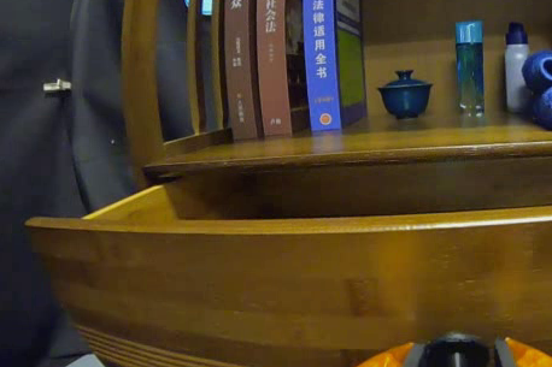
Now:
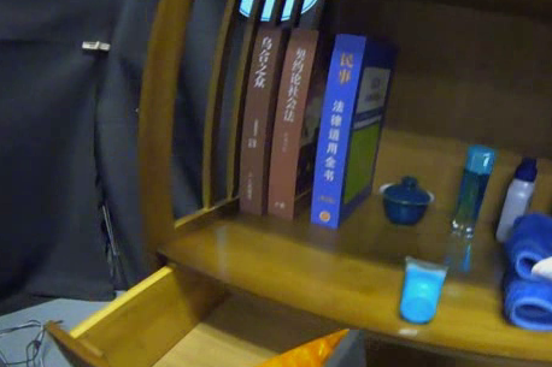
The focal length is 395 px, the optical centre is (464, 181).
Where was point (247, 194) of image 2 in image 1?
[239, 117]
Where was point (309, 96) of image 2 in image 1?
[287, 8]
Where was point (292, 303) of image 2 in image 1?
[311, 156]
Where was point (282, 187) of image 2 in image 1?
[275, 101]
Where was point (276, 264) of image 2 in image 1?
[286, 147]
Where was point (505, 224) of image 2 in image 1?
[513, 87]
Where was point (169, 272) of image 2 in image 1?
[167, 185]
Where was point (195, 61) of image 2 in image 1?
[161, 70]
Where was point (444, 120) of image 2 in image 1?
[421, 23]
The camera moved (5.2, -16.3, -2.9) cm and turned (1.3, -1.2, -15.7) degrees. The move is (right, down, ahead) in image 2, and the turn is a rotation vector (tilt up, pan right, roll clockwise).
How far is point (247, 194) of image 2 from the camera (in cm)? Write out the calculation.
Same point in image 1: (239, 117)
Lens distortion: too large to triangulate
Depth by eye: about 44.6 cm
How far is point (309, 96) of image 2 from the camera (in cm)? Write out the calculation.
Same point in image 1: (287, 8)
Lens distortion: too large to triangulate
Depth by eye: about 43.0 cm
